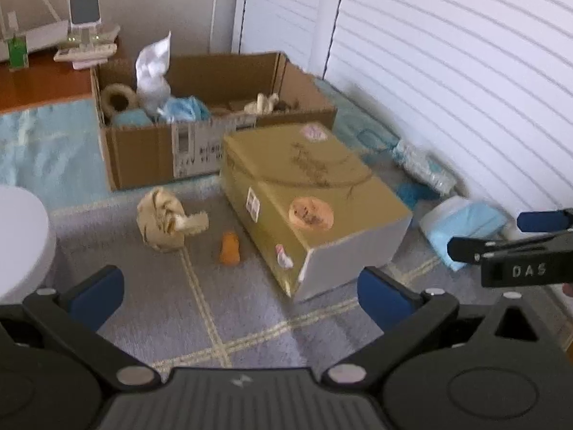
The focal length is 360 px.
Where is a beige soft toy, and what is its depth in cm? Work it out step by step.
Location: (165, 219)
Edge pixels: (153, 248), (181, 202)
Span in the image = √((181 - 153)² + (248 - 202)²) = 54 px
True span ≈ 4.0 cm
Distance from the camera = focal length · true span / span in the image = 360 · 4.0 / 54 = 26.7 cm
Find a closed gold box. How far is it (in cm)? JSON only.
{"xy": [308, 197], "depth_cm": 23.7}
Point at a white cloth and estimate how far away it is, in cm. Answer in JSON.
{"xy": [153, 71], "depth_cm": 35.0}
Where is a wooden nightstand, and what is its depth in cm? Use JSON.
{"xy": [4, 90], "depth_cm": 56.8}
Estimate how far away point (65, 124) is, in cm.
38.9
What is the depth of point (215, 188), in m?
0.326
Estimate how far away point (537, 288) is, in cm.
25.1
